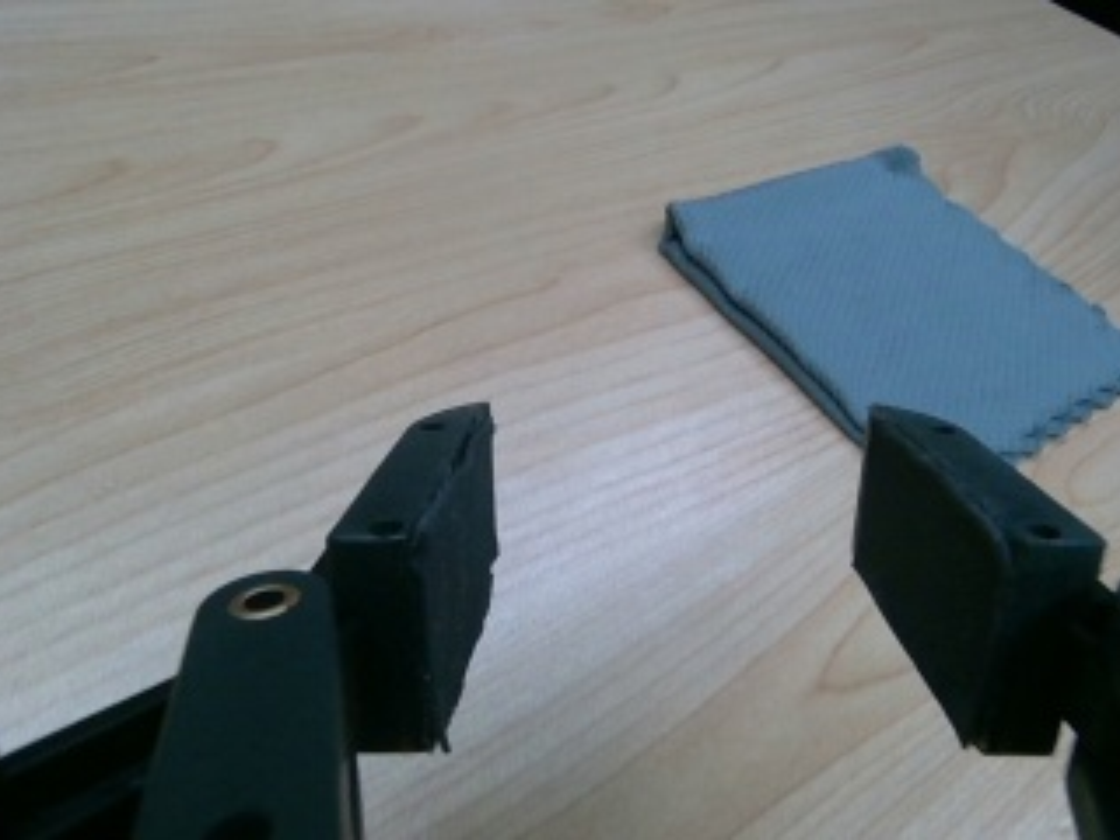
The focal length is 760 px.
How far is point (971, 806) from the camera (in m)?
0.141
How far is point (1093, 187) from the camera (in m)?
0.324
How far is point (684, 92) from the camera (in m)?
0.314
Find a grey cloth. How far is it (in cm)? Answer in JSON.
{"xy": [880, 292], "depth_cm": 24.1}
